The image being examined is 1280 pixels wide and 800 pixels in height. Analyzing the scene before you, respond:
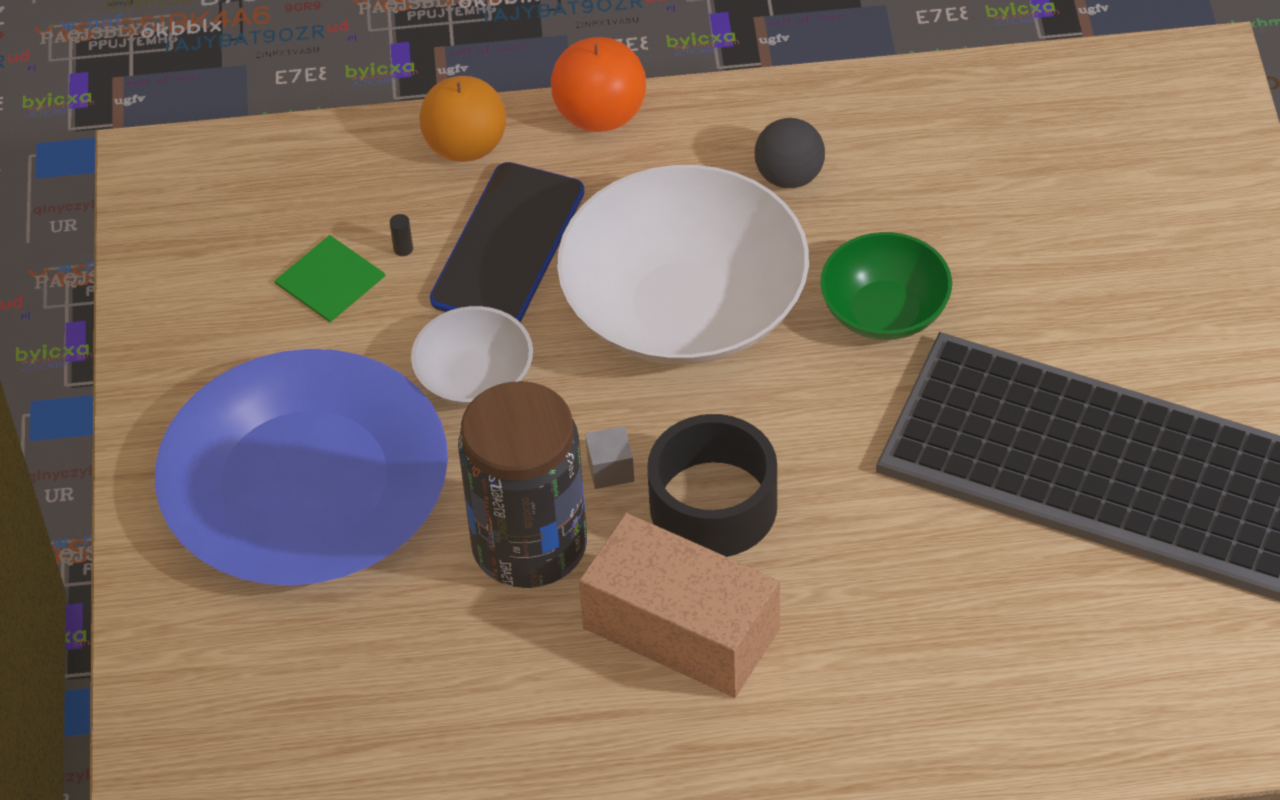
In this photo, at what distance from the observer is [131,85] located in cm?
348.0

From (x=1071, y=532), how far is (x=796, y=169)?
0.37 meters

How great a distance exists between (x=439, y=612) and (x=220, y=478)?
0.20m

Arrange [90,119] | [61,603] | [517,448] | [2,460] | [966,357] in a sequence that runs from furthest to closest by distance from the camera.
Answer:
[90,119] → [61,603] → [2,460] → [966,357] → [517,448]

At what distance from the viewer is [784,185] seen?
8.175ft

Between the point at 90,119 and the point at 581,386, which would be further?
the point at 90,119

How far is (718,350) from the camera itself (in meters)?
2.35

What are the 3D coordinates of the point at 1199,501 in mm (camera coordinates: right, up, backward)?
(392, -71, -2302)

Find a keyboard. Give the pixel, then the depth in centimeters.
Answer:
[1093, 462], 232.6 centimeters

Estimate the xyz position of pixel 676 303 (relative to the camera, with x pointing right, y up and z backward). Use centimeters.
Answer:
(2.7, 7.2, -244.4)

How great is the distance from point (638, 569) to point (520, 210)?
0.38 meters

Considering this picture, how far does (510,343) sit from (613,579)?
0.857 feet

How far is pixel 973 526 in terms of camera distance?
2.32 metres

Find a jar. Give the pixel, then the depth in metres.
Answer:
(523, 484), 2.199 metres

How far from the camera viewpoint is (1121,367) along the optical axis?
7.867 feet

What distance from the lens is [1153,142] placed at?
2.53m

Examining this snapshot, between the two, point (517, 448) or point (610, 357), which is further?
point (610, 357)

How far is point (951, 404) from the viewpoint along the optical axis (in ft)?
7.75

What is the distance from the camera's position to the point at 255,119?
8.458 ft
